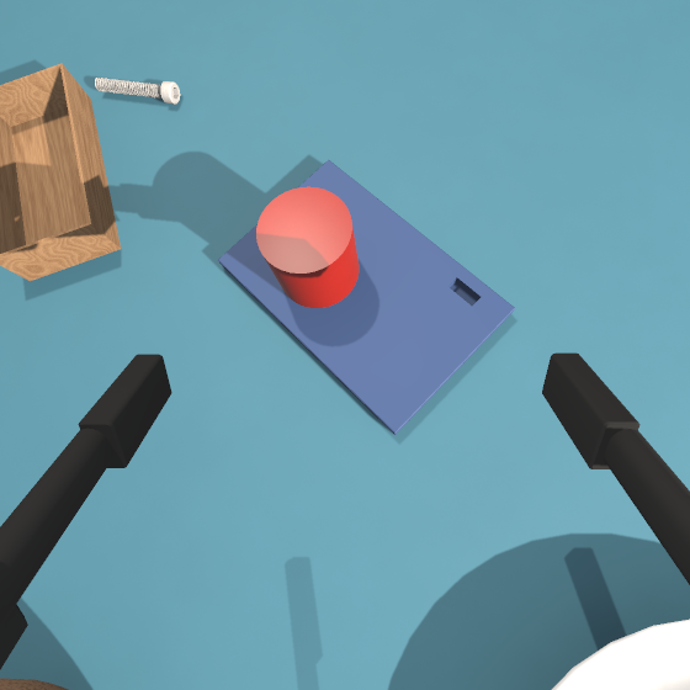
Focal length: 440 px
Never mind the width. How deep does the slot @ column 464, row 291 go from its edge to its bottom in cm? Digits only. 0.7
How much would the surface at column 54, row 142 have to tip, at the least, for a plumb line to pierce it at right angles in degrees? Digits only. 0
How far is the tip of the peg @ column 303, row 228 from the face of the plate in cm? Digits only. 4.2
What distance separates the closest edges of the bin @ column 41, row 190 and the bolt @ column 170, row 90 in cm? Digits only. 0.8
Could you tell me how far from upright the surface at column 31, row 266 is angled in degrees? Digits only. 0
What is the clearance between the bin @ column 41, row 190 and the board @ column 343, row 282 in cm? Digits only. 6.5
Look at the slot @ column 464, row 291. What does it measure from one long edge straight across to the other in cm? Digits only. 0.7
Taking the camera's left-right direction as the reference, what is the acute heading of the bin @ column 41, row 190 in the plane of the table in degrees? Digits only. 71
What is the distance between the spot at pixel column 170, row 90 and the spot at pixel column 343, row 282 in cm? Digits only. 18.1
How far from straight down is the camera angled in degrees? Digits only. 17
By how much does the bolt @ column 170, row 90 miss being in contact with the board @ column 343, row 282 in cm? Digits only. 11.0
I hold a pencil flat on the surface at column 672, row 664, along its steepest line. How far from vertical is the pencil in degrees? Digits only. 61
